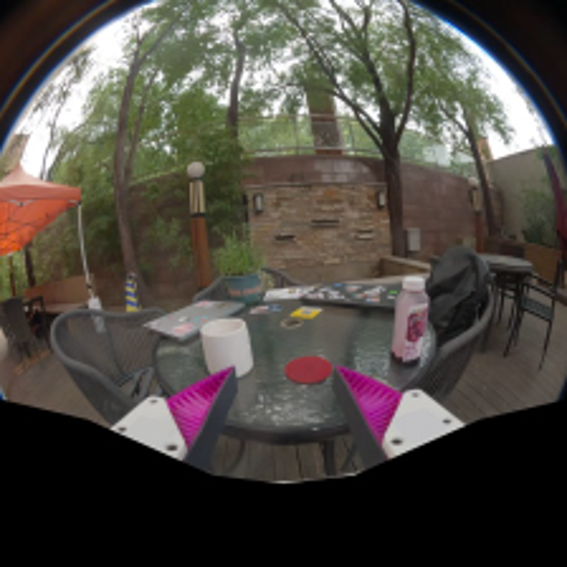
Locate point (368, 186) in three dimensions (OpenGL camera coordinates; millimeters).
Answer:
(1493, 1723, -3498)

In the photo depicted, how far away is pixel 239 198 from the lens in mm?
3022

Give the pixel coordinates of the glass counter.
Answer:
[279,406]

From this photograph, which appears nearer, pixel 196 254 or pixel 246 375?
pixel 246 375

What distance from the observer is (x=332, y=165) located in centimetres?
336.1

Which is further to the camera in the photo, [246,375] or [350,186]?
[350,186]

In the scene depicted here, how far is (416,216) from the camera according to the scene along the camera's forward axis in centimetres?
363.0

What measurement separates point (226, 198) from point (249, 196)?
54.9 cm

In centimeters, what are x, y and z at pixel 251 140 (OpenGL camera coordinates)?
(-54.7, 234.6, -308.6)

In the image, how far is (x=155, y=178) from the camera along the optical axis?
2.65m

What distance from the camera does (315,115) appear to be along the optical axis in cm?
309.7

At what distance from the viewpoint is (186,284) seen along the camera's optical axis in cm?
312.8

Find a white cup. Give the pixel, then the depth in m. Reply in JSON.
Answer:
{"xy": [226, 345], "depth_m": 0.365}

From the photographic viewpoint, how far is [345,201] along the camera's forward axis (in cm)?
350.7

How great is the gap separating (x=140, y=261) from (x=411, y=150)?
5.37 m

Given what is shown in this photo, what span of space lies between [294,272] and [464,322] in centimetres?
315.0

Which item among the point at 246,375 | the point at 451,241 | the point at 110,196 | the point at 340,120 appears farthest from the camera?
the point at 451,241

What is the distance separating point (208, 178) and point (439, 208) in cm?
445.2

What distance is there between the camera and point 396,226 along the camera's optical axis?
3.64 m
